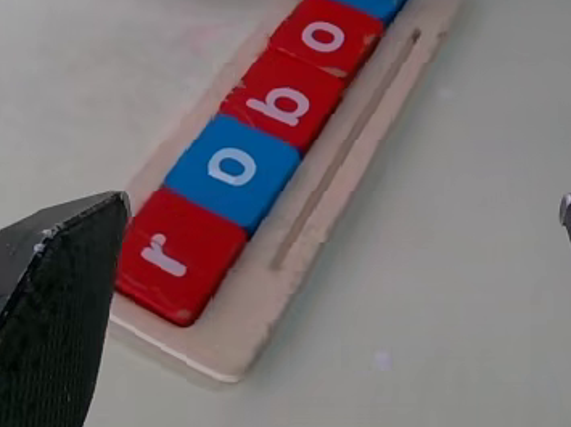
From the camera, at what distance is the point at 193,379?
0.563 feet

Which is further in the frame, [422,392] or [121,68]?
[121,68]

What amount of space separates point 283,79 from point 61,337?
0.148m

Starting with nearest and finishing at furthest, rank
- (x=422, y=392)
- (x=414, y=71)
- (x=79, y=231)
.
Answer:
(x=79, y=231) → (x=422, y=392) → (x=414, y=71)

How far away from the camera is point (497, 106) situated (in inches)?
8.48

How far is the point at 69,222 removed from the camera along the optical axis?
8.1cm

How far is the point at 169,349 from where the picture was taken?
0.568ft

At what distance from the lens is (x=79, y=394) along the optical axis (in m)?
0.083

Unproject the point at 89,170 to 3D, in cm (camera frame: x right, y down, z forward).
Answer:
(-6.3, -1.4, 20.4)

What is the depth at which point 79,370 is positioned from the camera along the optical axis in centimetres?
8.4

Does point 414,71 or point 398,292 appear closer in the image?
point 398,292

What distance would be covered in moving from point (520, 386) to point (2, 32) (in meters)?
0.211

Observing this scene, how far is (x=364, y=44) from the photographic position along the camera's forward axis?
21.8 centimetres

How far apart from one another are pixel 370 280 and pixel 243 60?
9.0 cm

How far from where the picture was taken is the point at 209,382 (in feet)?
0.561

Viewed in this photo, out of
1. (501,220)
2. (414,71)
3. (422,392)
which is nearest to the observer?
(422,392)

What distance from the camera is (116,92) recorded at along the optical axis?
0.719 feet

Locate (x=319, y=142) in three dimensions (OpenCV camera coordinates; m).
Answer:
(0.011, -0.023, 0.203)

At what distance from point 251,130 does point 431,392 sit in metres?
0.093

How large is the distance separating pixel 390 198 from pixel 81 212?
127 mm

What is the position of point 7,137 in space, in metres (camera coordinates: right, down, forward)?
(-0.092, -0.025, 0.210)
